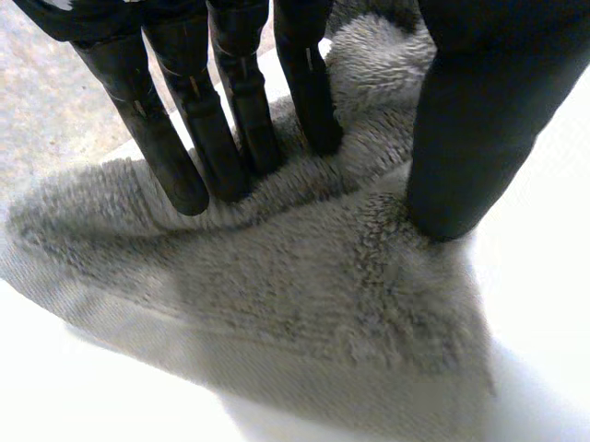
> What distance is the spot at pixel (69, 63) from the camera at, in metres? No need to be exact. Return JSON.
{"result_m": 0.47}
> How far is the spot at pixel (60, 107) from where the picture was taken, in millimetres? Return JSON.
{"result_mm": 475}
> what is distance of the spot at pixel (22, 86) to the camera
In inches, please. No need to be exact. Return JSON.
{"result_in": 18}
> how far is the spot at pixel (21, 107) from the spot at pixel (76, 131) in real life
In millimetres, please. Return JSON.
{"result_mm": 64}
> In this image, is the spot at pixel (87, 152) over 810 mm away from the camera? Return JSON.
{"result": false}
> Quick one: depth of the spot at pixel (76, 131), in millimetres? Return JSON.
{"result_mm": 493}
